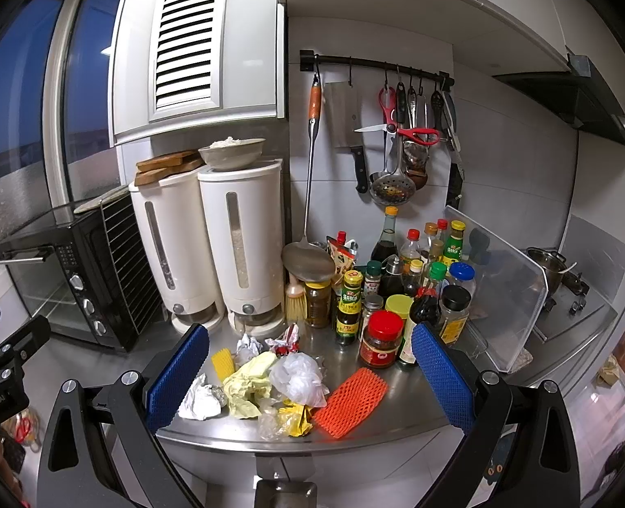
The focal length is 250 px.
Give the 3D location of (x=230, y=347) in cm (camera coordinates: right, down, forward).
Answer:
(-19.5, 22.4, 55.0)

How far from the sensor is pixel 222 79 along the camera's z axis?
0.41 meters

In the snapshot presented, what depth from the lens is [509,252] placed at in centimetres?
39.4

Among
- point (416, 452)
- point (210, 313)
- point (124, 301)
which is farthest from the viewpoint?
point (210, 313)

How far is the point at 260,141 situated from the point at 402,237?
0.47 m

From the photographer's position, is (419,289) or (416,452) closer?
(416,452)

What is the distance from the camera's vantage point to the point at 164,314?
57.7cm

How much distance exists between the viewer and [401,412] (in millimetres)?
394

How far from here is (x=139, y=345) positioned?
1.686 ft

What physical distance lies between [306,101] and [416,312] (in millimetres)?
516

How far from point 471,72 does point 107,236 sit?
1156 mm

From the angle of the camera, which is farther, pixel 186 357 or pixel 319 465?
pixel 319 465

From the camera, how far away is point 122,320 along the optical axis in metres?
0.48

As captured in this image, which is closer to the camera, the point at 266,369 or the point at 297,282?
the point at 266,369

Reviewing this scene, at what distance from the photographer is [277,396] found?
0.40 metres

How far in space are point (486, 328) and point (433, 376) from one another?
586 millimetres

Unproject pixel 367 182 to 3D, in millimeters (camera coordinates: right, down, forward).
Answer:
(139, -180, 603)

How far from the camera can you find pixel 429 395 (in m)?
0.42

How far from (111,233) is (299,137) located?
1.593 feet

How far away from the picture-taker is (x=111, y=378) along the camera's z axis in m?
0.40

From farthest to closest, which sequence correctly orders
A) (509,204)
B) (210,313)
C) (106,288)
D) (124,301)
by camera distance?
(509,204) > (210,313) > (124,301) > (106,288)

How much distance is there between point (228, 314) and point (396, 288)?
0.45 meters

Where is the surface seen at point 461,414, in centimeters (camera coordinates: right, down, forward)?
(5.1, 5.4, 6.1)
